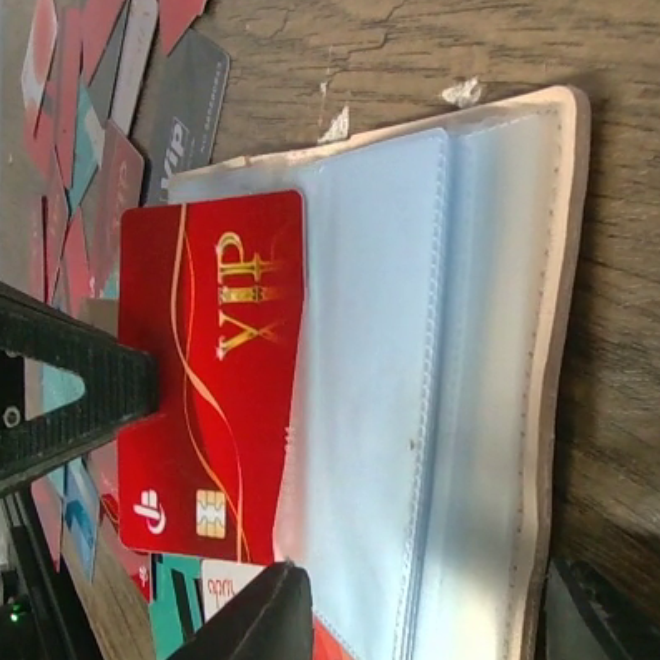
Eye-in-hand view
Operator: In the frame, is the black card located at (195, 75) left or right of the gripper jaws?
Robot: left
Operator: Identify the direction, left or right, in which the red VIP card located at (213, 268) must move to be horizontally centred in the picture.
Robot: right
Operator: Starting at the red VIP card located at (213, 268) in the picture, would you move down or up to reach the black card located at (195, 75)?
Robot: up
